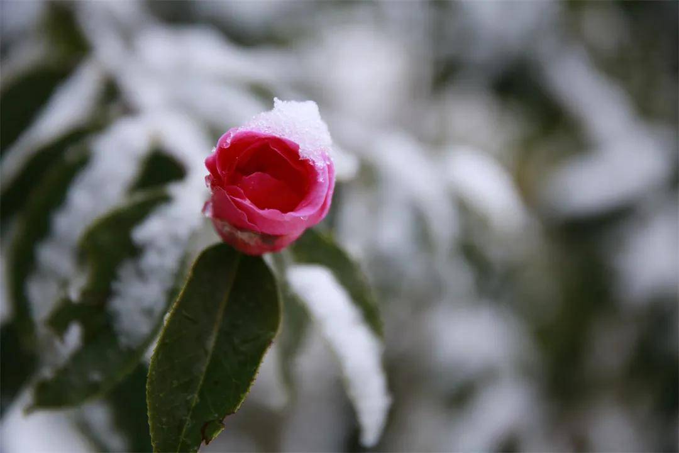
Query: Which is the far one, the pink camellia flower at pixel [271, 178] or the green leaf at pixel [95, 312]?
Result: It would be the green leaf.
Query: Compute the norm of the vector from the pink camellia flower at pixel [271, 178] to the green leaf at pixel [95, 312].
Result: Best guess: 8 centimetres.
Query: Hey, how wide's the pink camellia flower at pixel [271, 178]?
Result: Around 3 centimetres, I'd say.
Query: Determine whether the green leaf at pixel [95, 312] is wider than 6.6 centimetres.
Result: no
